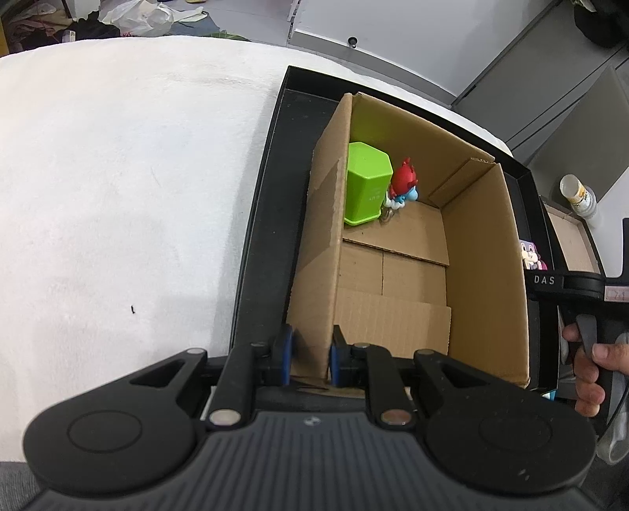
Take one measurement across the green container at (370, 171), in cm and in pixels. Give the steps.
Real size ≈ 6.4 cm
Edge pixels: (367, 221), (371, 146)
Size in pixels = √((371 - 367)² + (221 - 146)²) = 75 px
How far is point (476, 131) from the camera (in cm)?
42.1
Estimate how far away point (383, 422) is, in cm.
5.7
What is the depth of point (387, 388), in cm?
7.2
